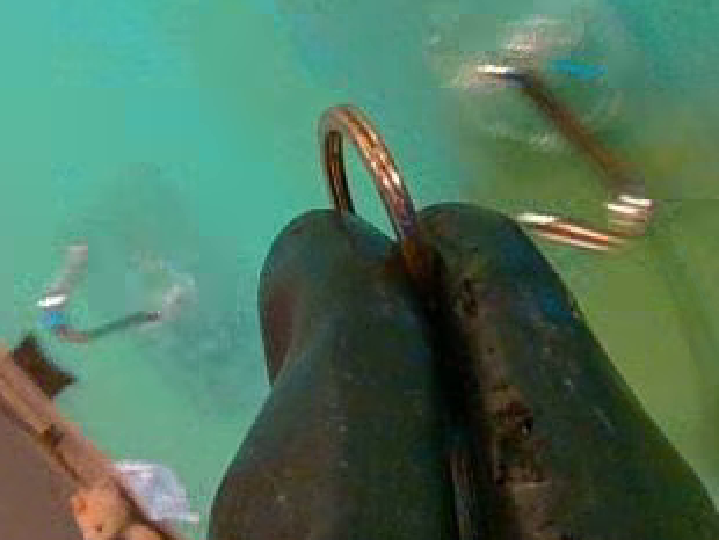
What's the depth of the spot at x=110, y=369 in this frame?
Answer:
about 24.3 cm
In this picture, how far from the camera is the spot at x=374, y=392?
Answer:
about 6.7 cm
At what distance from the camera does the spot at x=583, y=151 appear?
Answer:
about 12.0 cm
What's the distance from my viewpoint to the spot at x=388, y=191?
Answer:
about 10.2 cm
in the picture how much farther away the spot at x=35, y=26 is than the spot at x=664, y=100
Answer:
about 6.0 cm
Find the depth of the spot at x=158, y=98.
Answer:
about 16.4 cm
